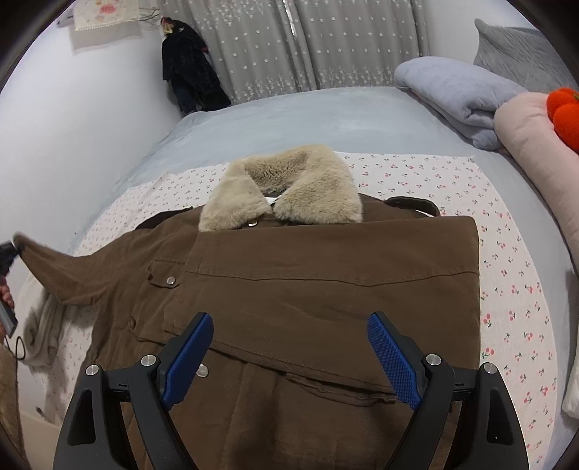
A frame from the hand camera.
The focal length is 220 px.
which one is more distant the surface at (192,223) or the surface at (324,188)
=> the surface at (192,223)
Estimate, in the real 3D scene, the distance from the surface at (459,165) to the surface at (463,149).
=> 11.5 cm
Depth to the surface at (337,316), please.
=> 20.3 cm
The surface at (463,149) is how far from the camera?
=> 40.6 cm
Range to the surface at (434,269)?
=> 20.7 cm
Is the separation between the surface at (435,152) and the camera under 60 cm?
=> yes
